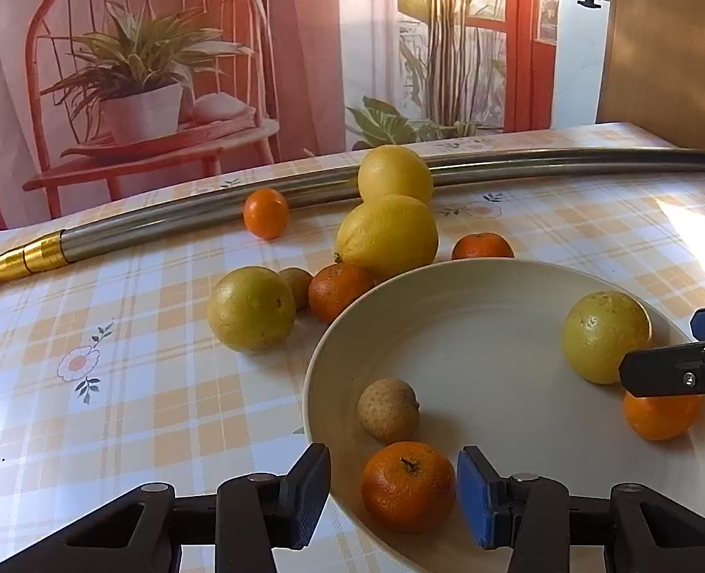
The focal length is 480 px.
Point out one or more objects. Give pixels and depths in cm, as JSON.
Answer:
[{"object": "small mandarin", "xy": [408, 486], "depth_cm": 15.1}, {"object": "cream plate", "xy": [504, 298], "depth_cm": 26.9}]

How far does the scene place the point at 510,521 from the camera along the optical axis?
93 millimetres

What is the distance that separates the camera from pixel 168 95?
2.288 ft

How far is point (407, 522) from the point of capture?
5.87 inches

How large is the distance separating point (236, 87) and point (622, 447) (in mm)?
732

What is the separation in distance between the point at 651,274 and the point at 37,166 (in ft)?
2.899

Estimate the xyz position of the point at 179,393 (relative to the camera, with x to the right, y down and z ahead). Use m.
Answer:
(-0.093, 0.055, 0.242)

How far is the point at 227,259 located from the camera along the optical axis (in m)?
0.347

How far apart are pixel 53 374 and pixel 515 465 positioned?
27.0 cm

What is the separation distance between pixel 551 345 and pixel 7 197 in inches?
34.89

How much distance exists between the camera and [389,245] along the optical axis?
276 millimetres

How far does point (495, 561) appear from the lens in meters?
0.148

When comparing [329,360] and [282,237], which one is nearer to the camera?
[329,360]

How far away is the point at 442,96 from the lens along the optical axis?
2.566 ft

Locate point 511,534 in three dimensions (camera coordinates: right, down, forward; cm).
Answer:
(3.4, 5.4, 9.1)

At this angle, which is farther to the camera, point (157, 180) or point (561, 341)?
point (157, 180)

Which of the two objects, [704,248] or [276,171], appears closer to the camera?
[704,248]

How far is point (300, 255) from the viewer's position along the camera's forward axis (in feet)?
1.125
